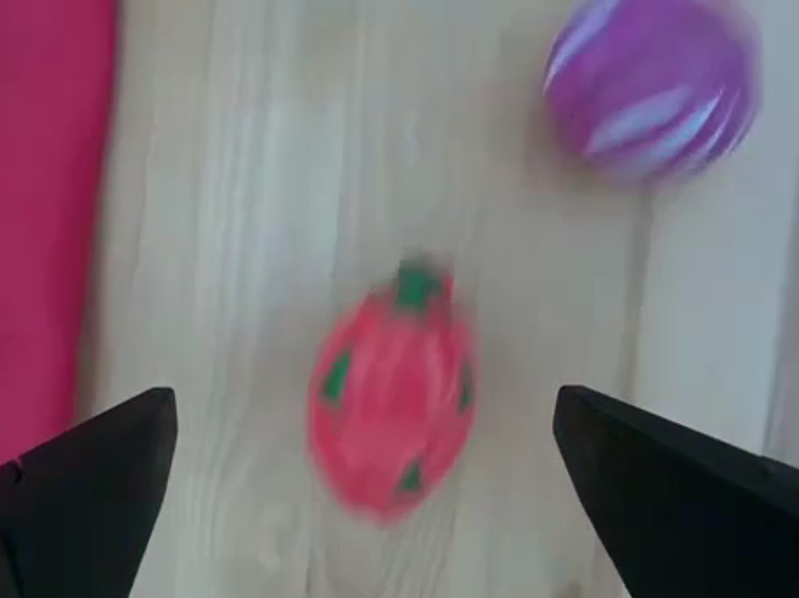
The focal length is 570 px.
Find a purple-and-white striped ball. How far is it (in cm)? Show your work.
Pixel: (651, 79)
Edges: (544, 90), (757, 90)
Span in the image = 757 - 544 = 213 px
Real span ≈ 5.2 cm
Distance = focal length · real span / span in the image = 570 · 5.2 / 213 = 13.9 cm
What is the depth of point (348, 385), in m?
0.144
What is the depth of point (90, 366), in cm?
19.4
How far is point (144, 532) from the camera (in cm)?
9.2
